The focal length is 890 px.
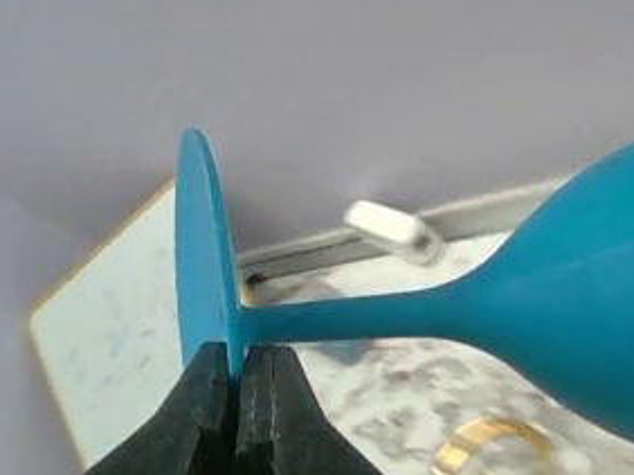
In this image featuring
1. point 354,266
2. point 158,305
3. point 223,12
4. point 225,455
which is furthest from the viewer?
point 158,305

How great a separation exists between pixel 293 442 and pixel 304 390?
2.0cm

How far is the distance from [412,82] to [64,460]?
64.1cm

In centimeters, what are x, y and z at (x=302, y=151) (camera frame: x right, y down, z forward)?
(-1.3, -7.4, 76.9)

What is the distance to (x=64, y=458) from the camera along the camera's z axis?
3.337 feet

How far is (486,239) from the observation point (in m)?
0.720

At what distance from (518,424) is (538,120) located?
215 mm

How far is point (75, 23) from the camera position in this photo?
2.215ft

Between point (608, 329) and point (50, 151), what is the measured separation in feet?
2.646

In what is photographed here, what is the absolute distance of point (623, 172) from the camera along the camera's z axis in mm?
170

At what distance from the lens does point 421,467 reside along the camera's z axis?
2.149 ft

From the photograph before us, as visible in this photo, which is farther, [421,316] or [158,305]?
[158,305]

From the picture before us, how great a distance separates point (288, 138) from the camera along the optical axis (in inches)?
29.69

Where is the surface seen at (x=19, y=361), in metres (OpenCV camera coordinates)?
(-0.343, 0.142, 1.004)

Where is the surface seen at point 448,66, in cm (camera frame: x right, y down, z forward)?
(9.0, -11.7, 61.3)

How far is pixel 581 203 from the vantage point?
0.169 m

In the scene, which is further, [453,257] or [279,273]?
[279,273]

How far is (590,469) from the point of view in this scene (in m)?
0.553

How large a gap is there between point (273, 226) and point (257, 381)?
0.808m

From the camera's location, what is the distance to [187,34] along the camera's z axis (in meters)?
0.656

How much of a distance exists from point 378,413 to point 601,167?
22.10 inches

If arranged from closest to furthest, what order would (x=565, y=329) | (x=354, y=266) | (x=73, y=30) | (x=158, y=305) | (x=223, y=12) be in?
(x=565, y=329) < (x=223, y=12) < (x=73, y=30) < (x=354, y=266) < (x=158, y=305)

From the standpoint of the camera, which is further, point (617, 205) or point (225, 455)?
point (617, 205)
